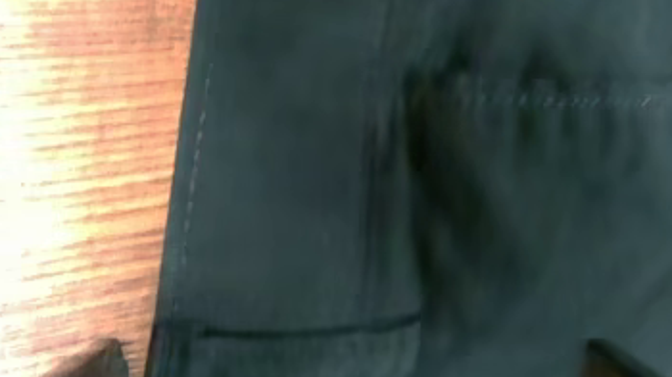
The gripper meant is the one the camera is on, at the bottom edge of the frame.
Work out how much the end effector should move sideways and vertically to point at the dark fabric near (578, 102). Right: 6.9 centimeters; up: 0.0 centimeters
How far into the scene is the dark fabric near (578, 102), counting from the camera? About 19.4 centimeters
